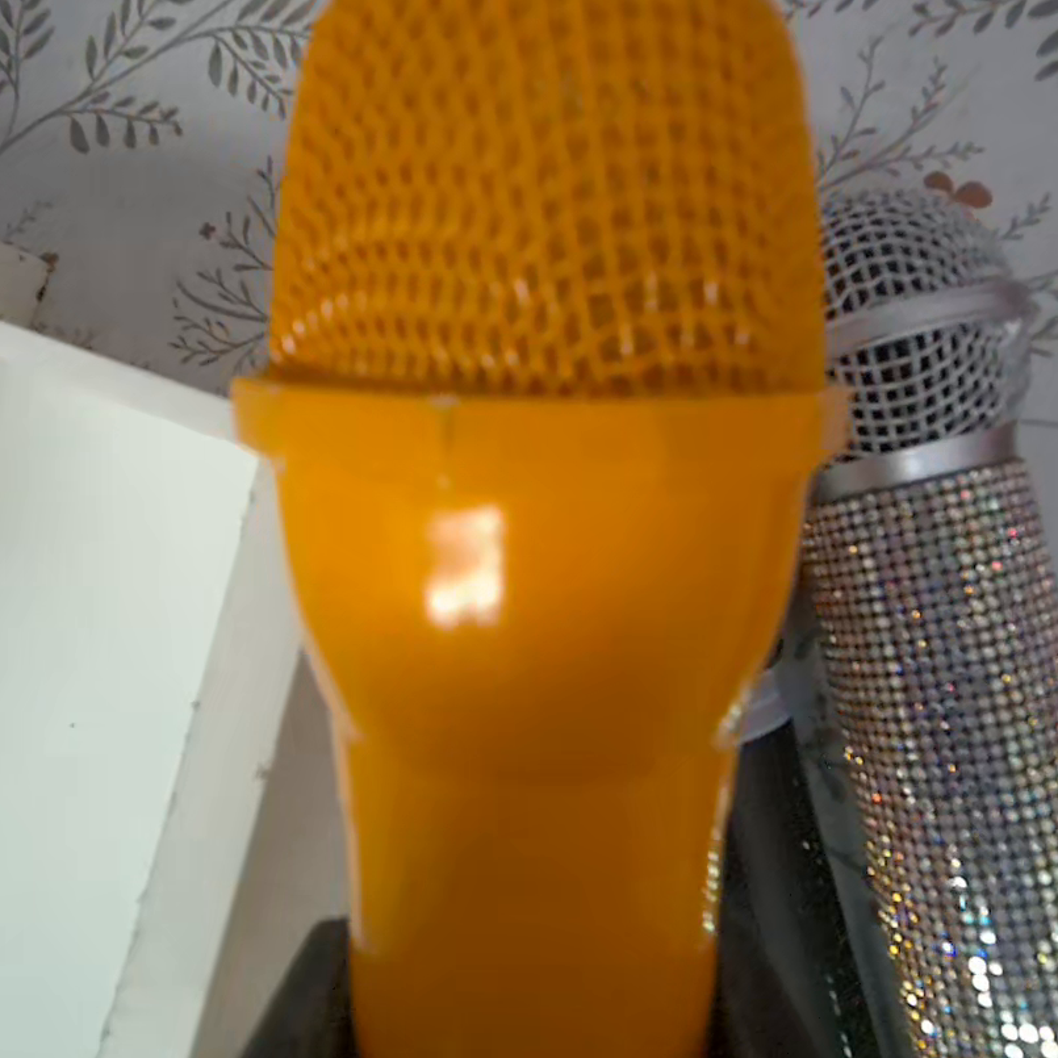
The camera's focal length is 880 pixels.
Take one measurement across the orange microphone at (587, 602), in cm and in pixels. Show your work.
True size ≈ 3.7 cm
Endpoints: (309, 636), (792, 578)
Size in the image = √((792 − 309)² + (636 − 578)²) = 486 px
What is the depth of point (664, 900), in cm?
7.0
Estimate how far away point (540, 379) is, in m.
0.06
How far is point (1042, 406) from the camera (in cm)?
17.3
